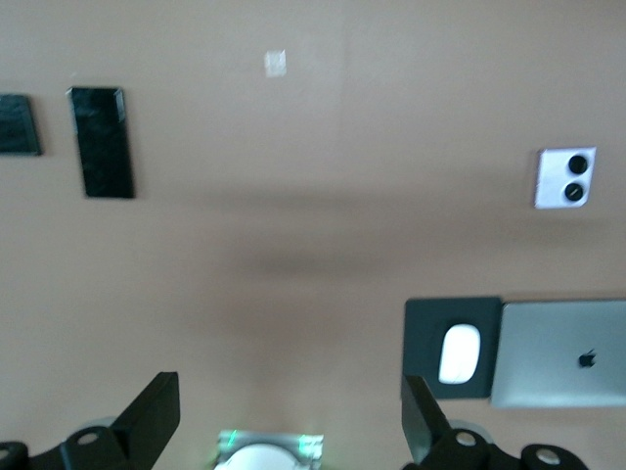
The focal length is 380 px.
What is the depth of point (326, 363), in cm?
65.9
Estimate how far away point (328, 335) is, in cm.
64.1
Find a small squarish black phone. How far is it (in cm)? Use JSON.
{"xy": [18, 124], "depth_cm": 53.0}
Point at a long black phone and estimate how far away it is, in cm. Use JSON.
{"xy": [101, 142], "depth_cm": 54.1}
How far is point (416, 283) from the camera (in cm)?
61.1
